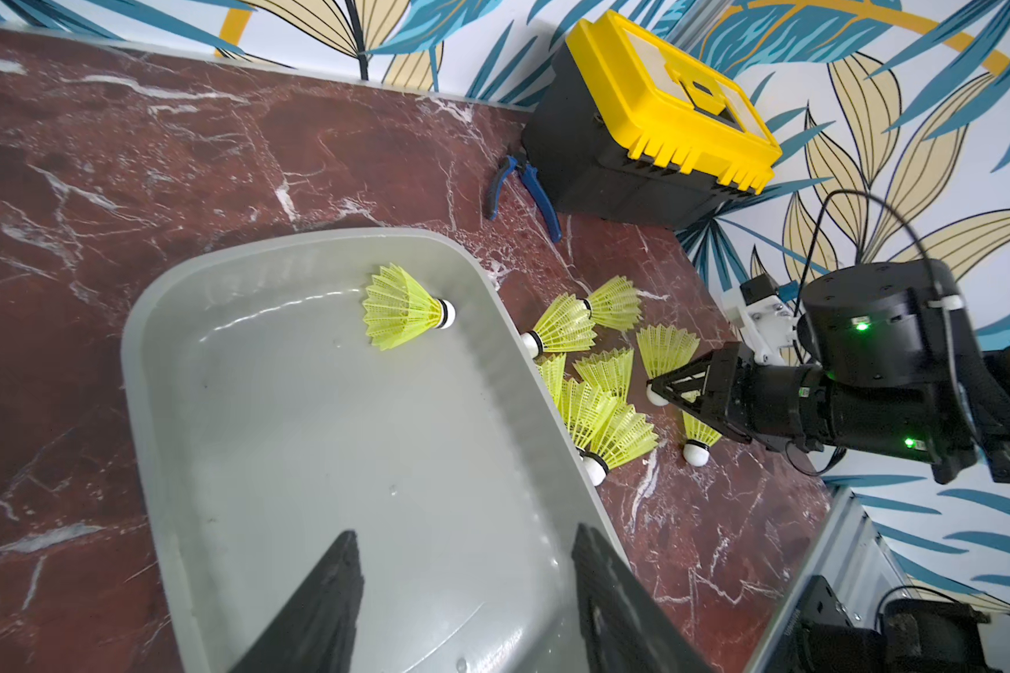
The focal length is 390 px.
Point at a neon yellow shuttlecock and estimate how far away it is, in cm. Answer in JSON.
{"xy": [563, 328], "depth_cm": 40.1}
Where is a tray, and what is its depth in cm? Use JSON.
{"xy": [300, 435], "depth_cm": 28.1}
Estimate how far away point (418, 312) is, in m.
0.314
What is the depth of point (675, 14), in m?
0.653
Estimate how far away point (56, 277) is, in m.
0.254
